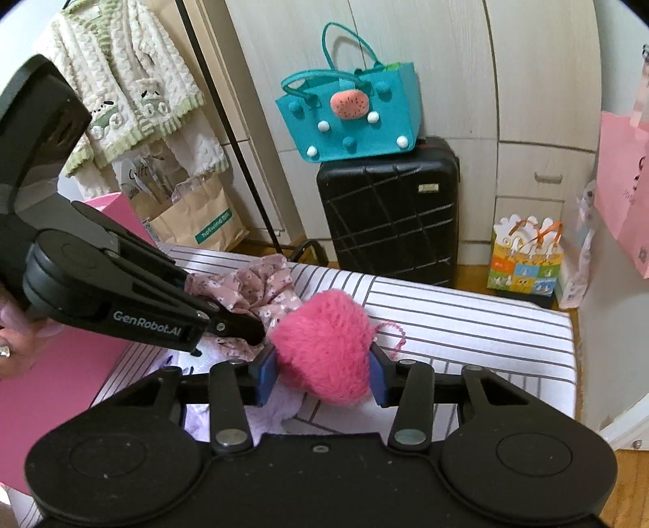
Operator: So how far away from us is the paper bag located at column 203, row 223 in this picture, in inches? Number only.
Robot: 41.1
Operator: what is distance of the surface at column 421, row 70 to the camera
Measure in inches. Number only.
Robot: 23.7
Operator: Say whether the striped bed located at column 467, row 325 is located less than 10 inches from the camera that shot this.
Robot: Yep.
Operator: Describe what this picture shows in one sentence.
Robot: A black gripper reaches over a striped surface with a fuzzy pink item and some fabric on it, in a room with a black suitcase, a teal bag, several gift or shopping bags and a hanging knitted cardigan.
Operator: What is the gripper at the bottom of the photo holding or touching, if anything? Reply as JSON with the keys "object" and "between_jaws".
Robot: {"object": "fuzzy pink heart-like item", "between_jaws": true}
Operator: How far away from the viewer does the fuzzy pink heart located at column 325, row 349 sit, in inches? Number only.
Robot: 5.4
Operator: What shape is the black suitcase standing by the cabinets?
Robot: Roughly rectangular, with rounded corners
